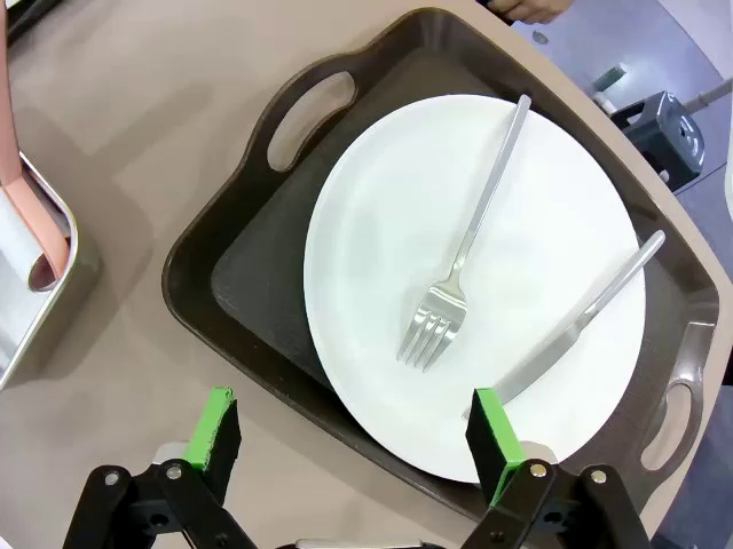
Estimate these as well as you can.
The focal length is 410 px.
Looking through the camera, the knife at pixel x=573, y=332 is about 255 mm away.
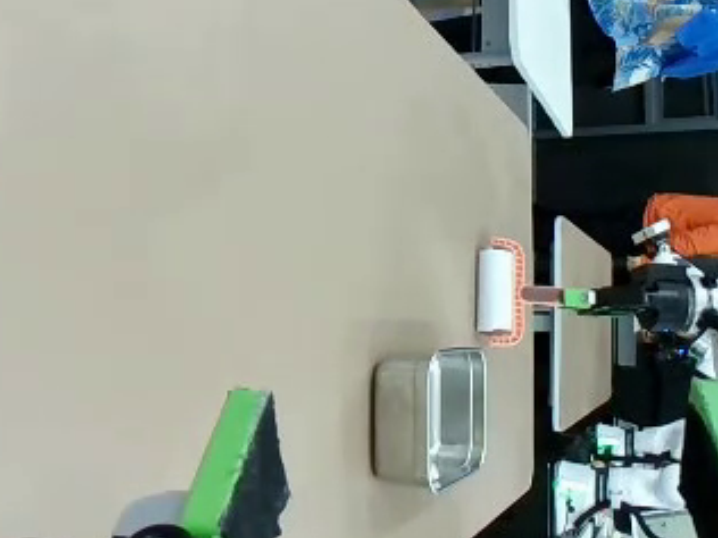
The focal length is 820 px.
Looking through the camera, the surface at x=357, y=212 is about 691 mm away.
